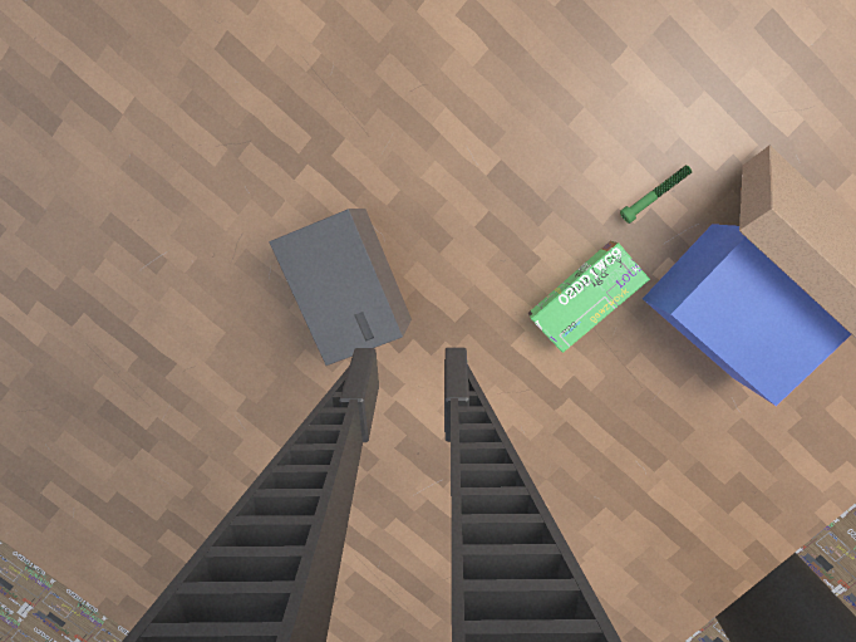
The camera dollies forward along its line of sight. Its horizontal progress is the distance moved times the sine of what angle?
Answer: 13 deg
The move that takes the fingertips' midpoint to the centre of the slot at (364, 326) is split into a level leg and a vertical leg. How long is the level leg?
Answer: 0.046 metres
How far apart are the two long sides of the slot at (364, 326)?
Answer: 0.005 metres
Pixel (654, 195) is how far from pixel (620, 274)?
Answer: 0.048 metres
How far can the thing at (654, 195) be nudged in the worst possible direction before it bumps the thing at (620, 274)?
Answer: 0.013 metres
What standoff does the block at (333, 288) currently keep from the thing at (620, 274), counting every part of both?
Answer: 0.070 metres
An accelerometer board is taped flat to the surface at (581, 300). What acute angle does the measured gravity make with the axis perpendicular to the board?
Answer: 0 deg
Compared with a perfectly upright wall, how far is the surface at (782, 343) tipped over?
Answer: 90 deg
